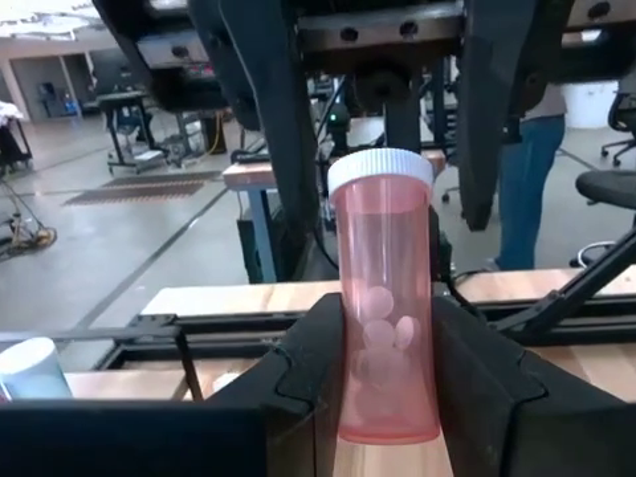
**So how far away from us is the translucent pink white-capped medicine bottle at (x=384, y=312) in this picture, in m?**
Around 0.09 m.

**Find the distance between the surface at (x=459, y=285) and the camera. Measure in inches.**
It's 24 in away.

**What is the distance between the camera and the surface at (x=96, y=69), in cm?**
About 517 cm from the camera.

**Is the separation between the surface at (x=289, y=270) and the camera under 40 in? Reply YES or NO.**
NO

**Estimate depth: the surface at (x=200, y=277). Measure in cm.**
265 cm from the camera.

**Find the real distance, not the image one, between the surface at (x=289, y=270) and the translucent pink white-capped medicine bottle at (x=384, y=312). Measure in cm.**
I'd say 184 cm.

